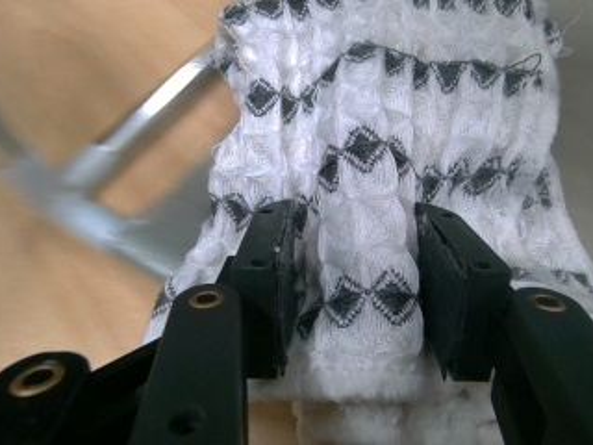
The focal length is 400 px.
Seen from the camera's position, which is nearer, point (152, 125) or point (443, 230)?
point (443, 230)

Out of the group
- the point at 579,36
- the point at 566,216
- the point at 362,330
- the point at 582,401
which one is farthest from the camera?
the point at 579,36

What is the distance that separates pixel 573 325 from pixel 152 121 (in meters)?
0.144

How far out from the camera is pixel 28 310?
0.116 meters

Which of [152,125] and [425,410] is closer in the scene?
[425,410]

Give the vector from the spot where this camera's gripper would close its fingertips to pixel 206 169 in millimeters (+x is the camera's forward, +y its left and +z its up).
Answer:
(29, 46, 25)

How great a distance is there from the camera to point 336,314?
81 mm

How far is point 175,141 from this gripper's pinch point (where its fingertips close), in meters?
0.078

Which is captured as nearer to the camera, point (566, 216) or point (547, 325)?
point (547, 325)

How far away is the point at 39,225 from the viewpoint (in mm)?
131

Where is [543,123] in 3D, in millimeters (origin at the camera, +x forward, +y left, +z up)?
(100, -64, 26)

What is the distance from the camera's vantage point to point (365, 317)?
80 mm

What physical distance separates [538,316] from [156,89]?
0.153 meters

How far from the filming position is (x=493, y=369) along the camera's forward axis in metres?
0.071

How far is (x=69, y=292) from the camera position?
119 mm

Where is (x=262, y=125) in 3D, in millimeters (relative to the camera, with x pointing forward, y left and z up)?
(103, 9, 25)

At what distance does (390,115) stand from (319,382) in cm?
6.2

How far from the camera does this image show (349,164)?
9.2cm

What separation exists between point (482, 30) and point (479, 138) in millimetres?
35

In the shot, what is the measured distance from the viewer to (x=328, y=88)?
9.9cm

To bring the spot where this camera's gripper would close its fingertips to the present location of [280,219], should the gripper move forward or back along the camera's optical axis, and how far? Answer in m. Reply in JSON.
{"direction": "back", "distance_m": 0.025}

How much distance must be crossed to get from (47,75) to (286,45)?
116mm

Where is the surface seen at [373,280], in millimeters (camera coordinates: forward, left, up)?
(81, -16, -12)

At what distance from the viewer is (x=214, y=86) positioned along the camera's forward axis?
0.162m

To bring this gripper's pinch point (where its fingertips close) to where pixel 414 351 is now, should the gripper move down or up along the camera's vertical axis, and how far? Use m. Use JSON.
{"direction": "down", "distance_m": 0.019}

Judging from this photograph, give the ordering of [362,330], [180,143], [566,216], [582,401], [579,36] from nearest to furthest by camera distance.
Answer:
1. [582,401]
2. [362,330]
3. [566,216]
4. [180,143]
5. [579,36]

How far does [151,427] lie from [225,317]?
0.067ft
